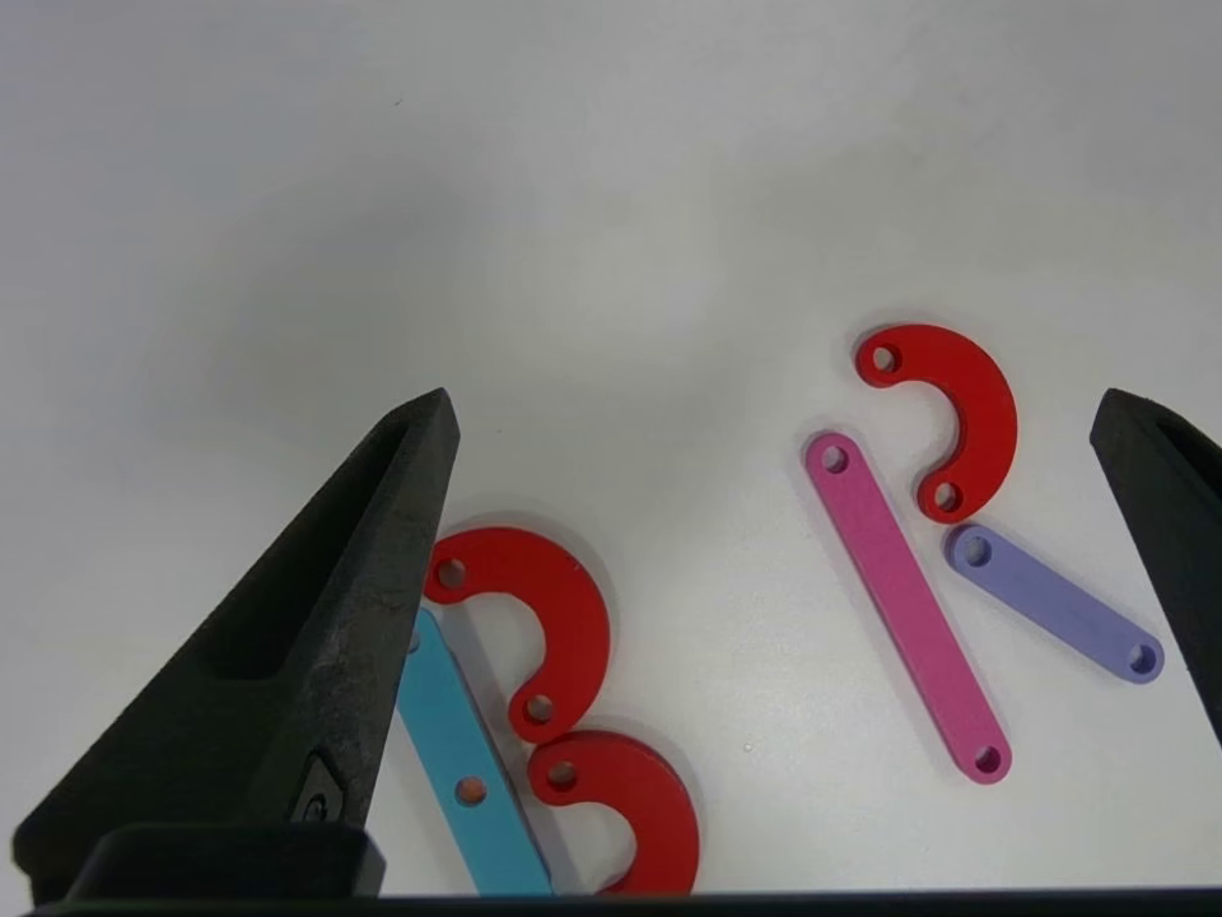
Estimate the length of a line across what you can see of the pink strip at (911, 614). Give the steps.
Actual size ≈ 13.2 cm
Endpoints: (820, 434), (996, 781)
Size in the image = √((996 - 820)² + (781 - 434)²) = 389 px
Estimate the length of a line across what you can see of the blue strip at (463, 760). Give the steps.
Actual size ≈ 2.0 cm
Endpoints: (428, 776), (491, 749)
Size in the image = √((491 - 428)² + (776 - 749)²) = 69 px
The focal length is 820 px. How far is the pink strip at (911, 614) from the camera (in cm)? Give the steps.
Distance from the camera = focal length × actual size / size in the image = 820 × 13.2 / 389 = 27.8 cm
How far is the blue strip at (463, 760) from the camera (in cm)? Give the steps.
Distance from the camera = focal length × actual size / size in the image = 820 × 2.0 / 69 = 23.8 cm
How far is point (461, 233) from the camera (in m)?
0.26
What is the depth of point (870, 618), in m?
0.28
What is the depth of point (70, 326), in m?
0.25
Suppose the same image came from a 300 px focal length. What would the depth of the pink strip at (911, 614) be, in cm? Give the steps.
Distance from the camera = focal length × actual size / size in the image = 300 × 13.2 / 389 = 10.2 cm
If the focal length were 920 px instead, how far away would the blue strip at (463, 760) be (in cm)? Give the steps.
Distance from the camera = focal length × actual size / size in the image = 920 × 2.0 / 69 = 26.7 cm
